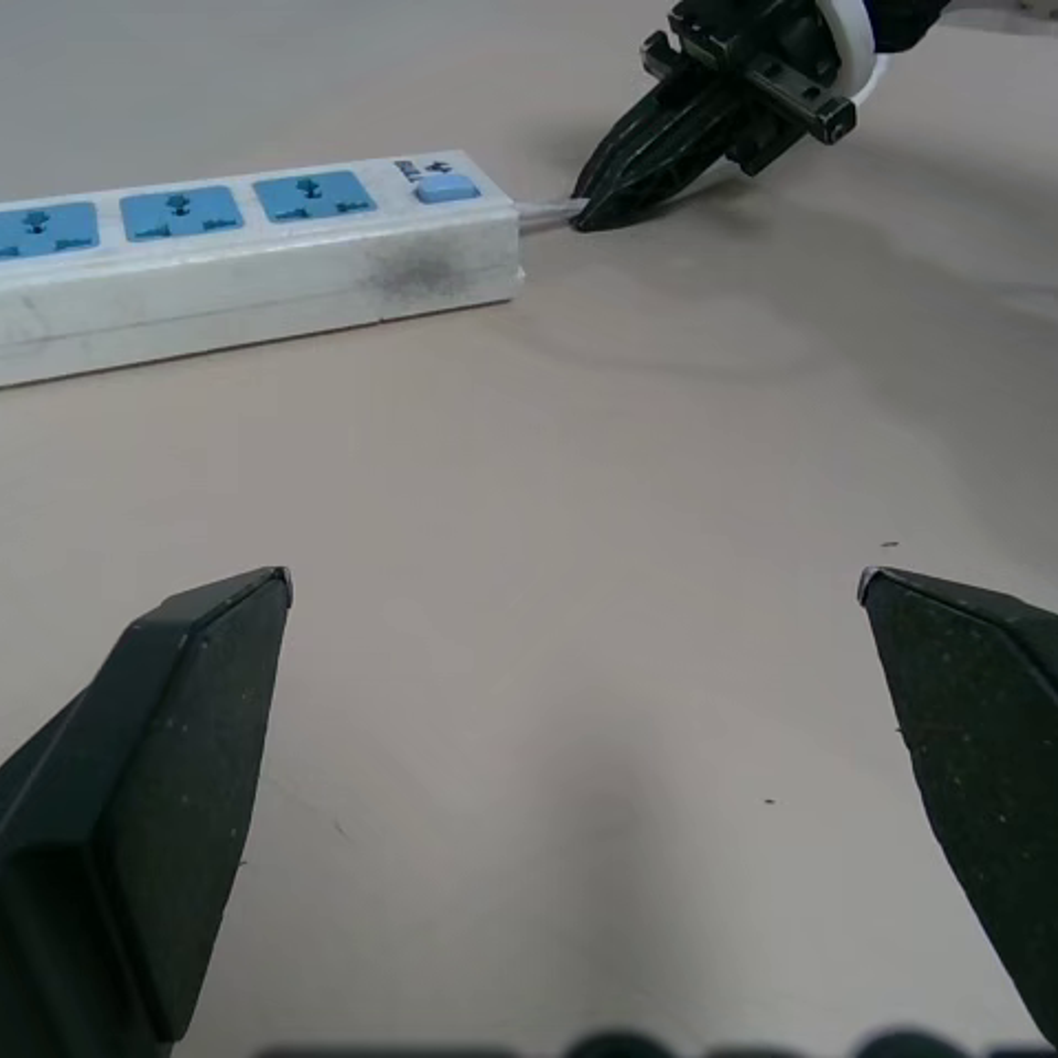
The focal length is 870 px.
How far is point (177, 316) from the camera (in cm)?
25.2
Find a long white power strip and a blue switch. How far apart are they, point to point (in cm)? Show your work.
Long white power strip: at (71, 285), depth: about 23.5 cm
Blue switch: at (437, 188), depth: about 27.4 cm
Gap in the image plane: about 10.6 cm
Depth gap = 27.4 - 23.5 = 3.9 cm
Total distance = sqrt(gap in the image plane^2 + depth gap^2) = sqrt(10.6^2 + 3.9^2) = 11.3 cm
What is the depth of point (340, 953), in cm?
13.9
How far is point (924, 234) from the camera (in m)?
0.343
